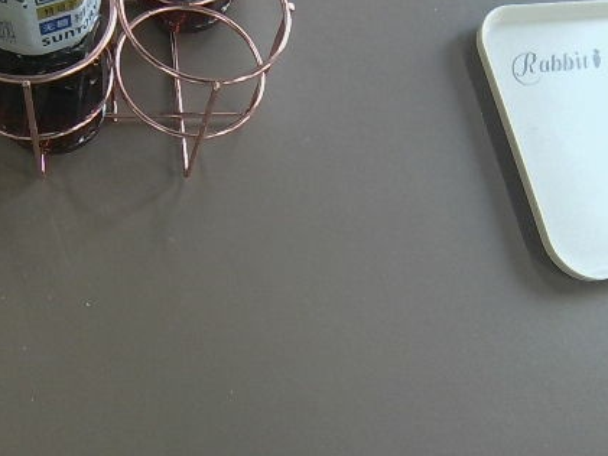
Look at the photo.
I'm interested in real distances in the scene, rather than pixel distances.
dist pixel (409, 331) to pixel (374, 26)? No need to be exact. 23cm
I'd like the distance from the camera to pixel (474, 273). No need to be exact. 47cm
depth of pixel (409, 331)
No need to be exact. 44cm
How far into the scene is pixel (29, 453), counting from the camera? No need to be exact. 35cm
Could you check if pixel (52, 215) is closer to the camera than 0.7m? Yes
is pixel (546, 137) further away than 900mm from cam No
